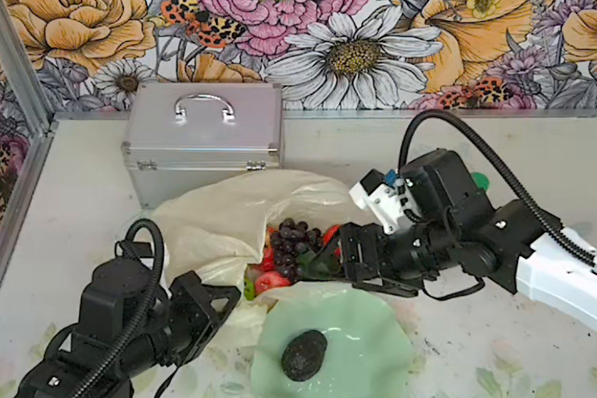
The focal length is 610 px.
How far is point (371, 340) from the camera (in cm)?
92.1
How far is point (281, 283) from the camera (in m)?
0.93
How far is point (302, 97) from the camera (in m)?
1.27
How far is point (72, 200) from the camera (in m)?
1.11
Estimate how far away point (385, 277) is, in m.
0.69
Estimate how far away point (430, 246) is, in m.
0.67
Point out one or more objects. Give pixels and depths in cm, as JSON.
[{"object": "silver metal case", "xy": [179, 136], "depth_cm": 100.9}]
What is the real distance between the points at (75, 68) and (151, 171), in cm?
34.8
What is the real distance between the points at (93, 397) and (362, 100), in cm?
86.4
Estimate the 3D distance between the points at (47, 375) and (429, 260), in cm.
40.0
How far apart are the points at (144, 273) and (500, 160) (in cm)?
36.3
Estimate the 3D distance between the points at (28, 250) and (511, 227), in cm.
81.5
